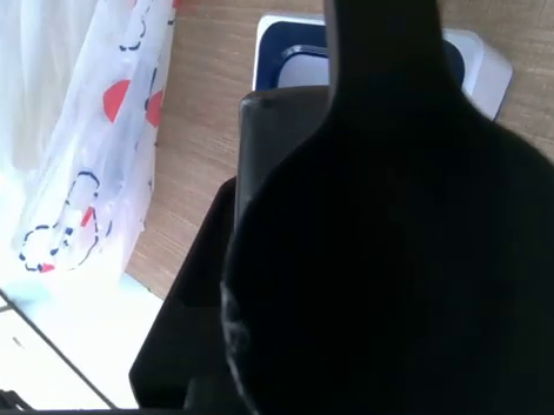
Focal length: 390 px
Depth check: which is nearer the camera, pixel (518, 24) or pixel (153, 211)? Answer: pixel (518, 24)
From the camera's point of view, which is nearer: pixel (208, 17) or pixel (286, 51)? Answer: pixel (286, 51)
Range to pixel (7, 216)? Answer: 31.2cm
Distance from camera: which is greater, pixel (531, 111) or pixel (192, 172)? Answer: pixel (192, 172)
